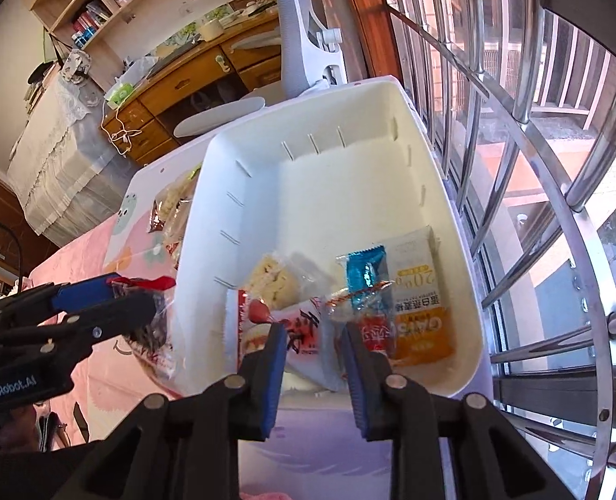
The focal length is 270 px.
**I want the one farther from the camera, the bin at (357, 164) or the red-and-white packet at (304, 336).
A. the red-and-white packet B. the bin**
B

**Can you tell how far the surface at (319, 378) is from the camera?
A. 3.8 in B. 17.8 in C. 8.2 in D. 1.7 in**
C

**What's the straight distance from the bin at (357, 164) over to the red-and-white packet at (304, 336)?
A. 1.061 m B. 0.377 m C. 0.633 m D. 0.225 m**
D

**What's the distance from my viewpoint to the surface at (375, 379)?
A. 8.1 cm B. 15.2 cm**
A

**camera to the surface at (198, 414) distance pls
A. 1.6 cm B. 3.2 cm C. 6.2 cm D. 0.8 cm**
C

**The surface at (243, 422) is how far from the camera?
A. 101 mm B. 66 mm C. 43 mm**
B

